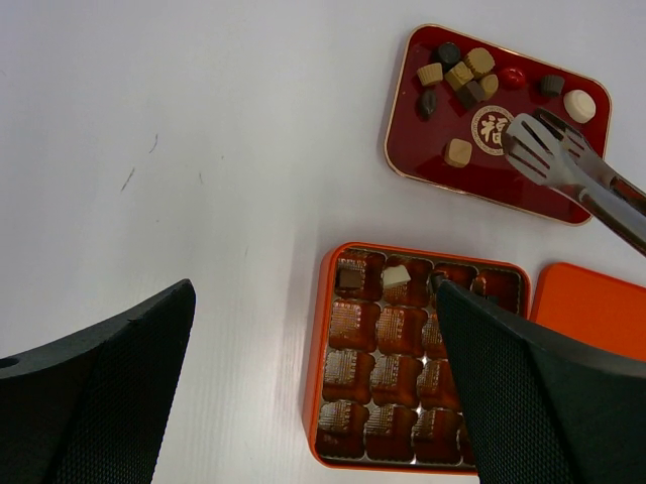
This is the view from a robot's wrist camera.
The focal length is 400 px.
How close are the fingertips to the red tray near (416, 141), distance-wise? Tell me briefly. Something like 11.8 inches.
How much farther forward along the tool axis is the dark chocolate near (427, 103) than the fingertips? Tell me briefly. Approximately 11.1 inches.
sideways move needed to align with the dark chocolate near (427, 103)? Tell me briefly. Roughly 4.3 inches right.
